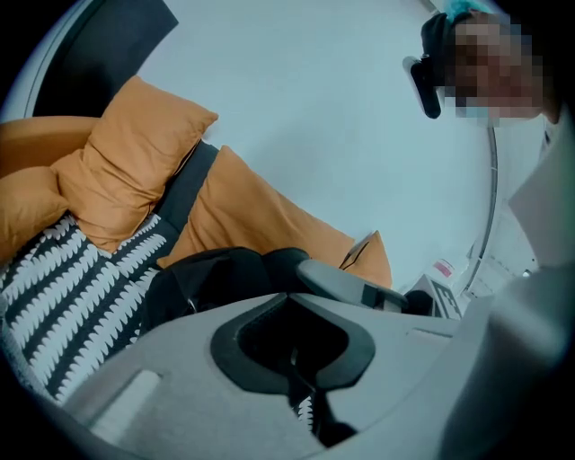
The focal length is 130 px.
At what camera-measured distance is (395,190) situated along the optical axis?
0.55m

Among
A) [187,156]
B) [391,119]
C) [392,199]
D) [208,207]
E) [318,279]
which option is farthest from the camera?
[392,199]

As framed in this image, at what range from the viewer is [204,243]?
28.9 cm

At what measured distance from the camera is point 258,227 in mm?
314

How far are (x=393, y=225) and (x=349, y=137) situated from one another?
0.52 meters

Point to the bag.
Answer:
[225, 279]

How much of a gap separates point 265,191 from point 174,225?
0.33 meters

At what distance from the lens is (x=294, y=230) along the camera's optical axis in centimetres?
33.7

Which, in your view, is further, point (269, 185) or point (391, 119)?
point (391, 119)

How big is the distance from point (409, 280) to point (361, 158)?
117.8 centimetres

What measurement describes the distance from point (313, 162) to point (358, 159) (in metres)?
0.19

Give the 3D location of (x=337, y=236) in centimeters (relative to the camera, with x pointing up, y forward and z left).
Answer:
(-2.6, 44.5, -17.0)

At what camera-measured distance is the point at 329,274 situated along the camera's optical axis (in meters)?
0.11

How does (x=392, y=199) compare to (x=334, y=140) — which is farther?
(x=392, y=199)

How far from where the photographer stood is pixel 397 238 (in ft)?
2.24

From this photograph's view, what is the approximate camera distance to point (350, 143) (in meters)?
0.45

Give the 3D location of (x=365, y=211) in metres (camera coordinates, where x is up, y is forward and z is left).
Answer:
(0.081, 0.578, -0.362)

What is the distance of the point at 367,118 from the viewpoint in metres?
0.41
